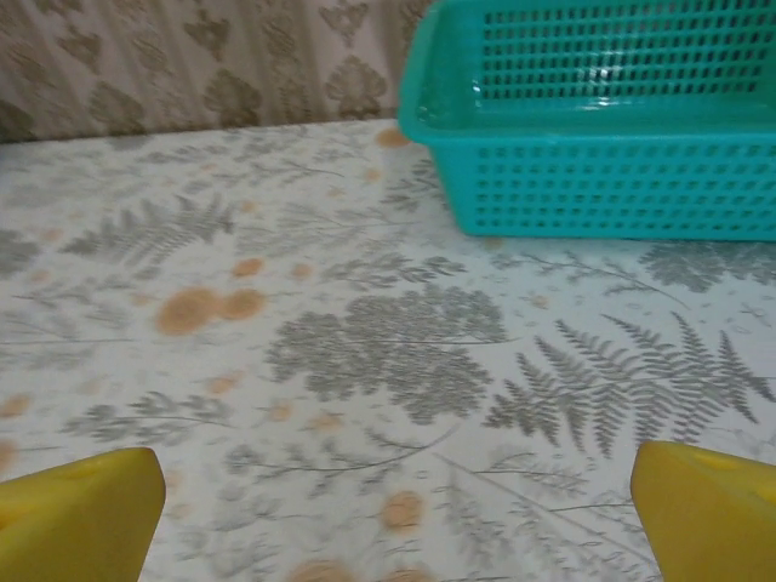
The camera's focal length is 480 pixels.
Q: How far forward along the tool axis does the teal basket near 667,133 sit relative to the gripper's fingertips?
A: 19.1 centimetres
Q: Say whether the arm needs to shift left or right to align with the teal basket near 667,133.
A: right
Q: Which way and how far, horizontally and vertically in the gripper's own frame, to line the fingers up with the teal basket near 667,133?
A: right 14.7 centimetres; up 4.2 centimetres
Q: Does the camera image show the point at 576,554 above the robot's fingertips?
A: no
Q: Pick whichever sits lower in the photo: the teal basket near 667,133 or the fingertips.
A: the fingertips
